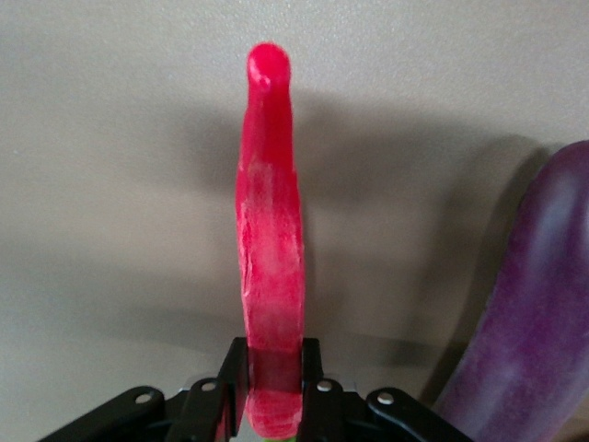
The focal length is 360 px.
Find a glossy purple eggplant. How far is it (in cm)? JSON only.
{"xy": [518, 382], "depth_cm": 12.9}
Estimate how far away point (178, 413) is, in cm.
11.1
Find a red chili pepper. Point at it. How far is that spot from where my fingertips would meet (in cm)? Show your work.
Where the fingertips would meet: pixel (275, 359), depth ≈ 16.4 cm
Red chili pepper: pixel (267, 192), depth ≈ 11.5 cm
Ahead = object depth − fingertip depth = 11.5 − 16.4 = -4.9 cm
Right of the fingertips ≈ 0.1 cm
Down from the fingertips ≈ -7.3 cm
Straight-line distance = √(ahead² + right² + down²) = √((-4.9)² + 0.1² + (-7.3)²) = 8.8 cm
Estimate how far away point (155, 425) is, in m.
0.106
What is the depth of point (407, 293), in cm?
15.2
